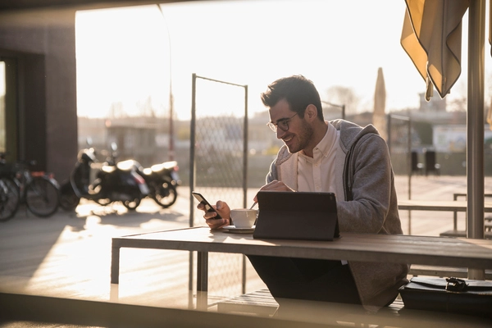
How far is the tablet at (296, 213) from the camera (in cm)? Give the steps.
Edges: (257, 217), (338, 219)
Physical span ≈ 25.4 cm
Span in the image = √((338 - 257)² + (219 - 217)²) = 81 px
Focal length ≈ 890 px
Distance = focal length × physical span / span in the image = 890 × 25.4 / 81 = 279.1 cm
